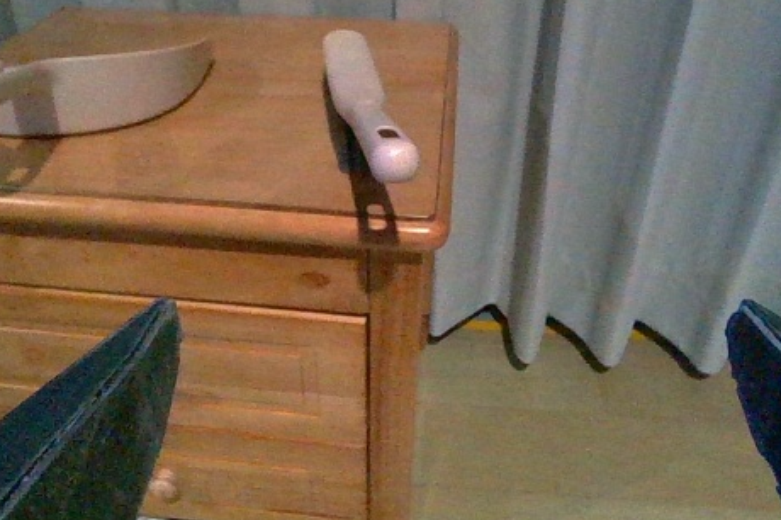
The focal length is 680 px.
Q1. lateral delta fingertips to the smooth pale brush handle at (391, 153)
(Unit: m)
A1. left 0.010 meters

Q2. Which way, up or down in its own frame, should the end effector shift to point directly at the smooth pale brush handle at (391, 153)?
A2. down

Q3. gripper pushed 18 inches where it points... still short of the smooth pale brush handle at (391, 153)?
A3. no

